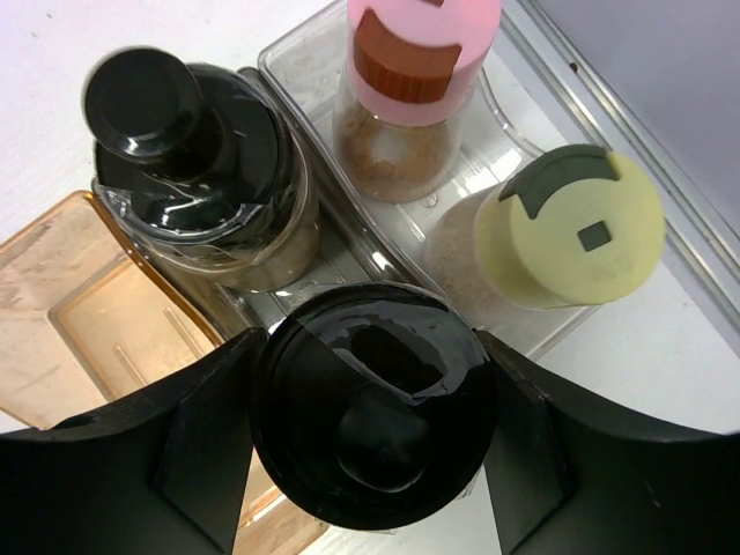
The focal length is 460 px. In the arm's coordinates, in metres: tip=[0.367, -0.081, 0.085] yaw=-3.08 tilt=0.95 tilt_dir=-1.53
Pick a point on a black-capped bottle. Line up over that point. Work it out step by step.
Black-capped bottle: pixel (370, 394)
Spot straight below the gripper: (366, 339)
Error right in the picture ≈ 0.001 m
Error up in the picture ≈ -0.011 m
Picture right, in the arm's axes = (cos(yaw), sin(yaw)) = (cos(-3.08), sin(-3.08)) = (-0.998, -0.062)
Picture up, in the arm's axes = (-sin(yaw), cos(yaw)) = (0.062, -0.998)
Move = error right × picture right + error up × picture up = 0.001 × (-0.998, -0.062) + (-0.011) × (0.062, -0.998) = (-0.002, 0.011) m
Goal = tip + move = (0.367, -0.081) + (-0.002, 0.011) = (0.365, -0.070) m
Distance to move = √((-0.002)² + 0.011²) = 0.011 m
Lined up already (within 0.02 m)? 0.011 < 0.02, so yes
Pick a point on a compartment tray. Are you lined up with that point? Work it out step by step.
Compartment tray: pixel (81, 301)
Spot straight below the gripper: (366, 339)
Error right in the picture ≈ -0.145 m
Error up in the picture ≈ 0.017 m
Picture right, in the arm's axes = (cos(yaw), sin(yaw)) = (cos(-3.08), sin(-3.08)) = (-0.998, -0.062)
Picture up, in the arm's axes = (-sin(yaw), cos(yaw)) = (0.062, -0.998)
Move = error right × picture right + error up × picture up = -0.145 × (-0.998, -0.062) + 0.017 × (0.062, -0.998) = (0.146, -0.008) m
Goal = tip + move = (0.367, -0.081) + (0.146, -0.008) = (0.513, -0.089) m
Distance to move = √(0.146² + (-0.008)²) = 0.146 m
Lined up (within 0.02 m)? 0.146 ≥ 0.02, so no
